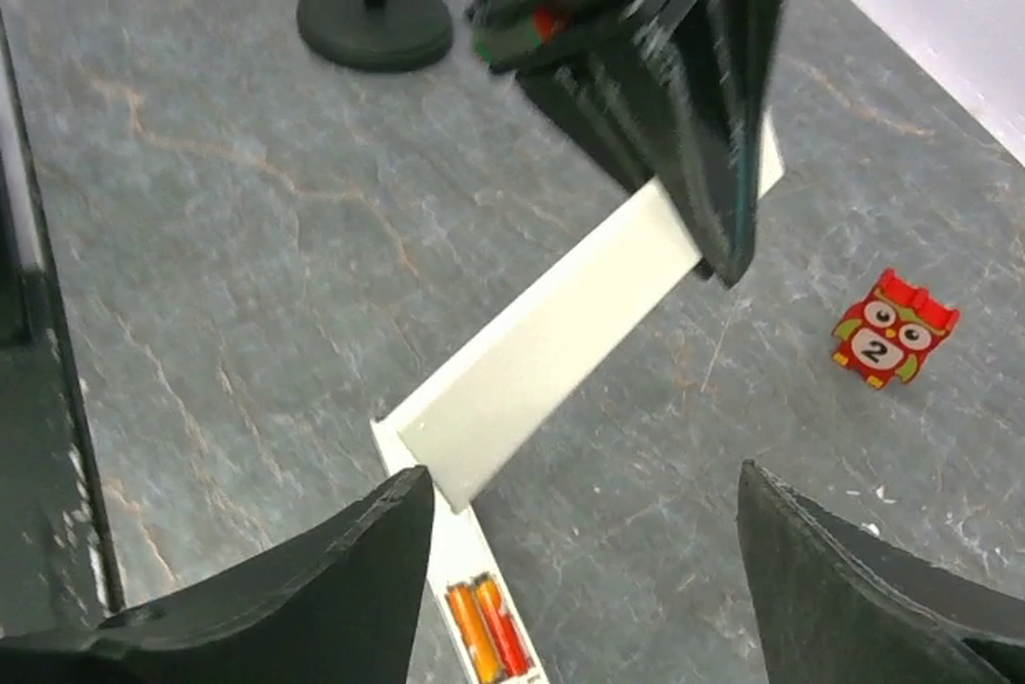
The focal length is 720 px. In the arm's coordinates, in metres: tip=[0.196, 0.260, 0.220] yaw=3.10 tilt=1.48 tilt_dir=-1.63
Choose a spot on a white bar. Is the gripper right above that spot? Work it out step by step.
White bar: pixel (494, 392)
Going straight down, the gripper lands at: (511, 677)
Gap right in the picture ≈ -0.020 m
Gap up in the picture ≈ 0.022 m
Picture right, in the arm's axes = (cos(yaw), sin(yaw)) = (cos(3.10), sin(3.10)) = (-0.999, 0.042)
Picture up, in the arm's axes = (-sin(yaw), cos(yaw)) = (-0.042, -0.999)
Move = gap right × picture right + gap up × picture up = -0.020 × (-0.999, 0.042) + 0.022 × (-0.042, -0.999) = (0.019, -0.023) m
Target = tip + move = (0.196, 0.260) + (0.019, -0.023) = (0.215, 0.237) m
Distance to move = √(0.019² + (-0.023)²) = 0.030 m
Lined up (within 0.02 m)? 0.030 ≥ 0.02, so no
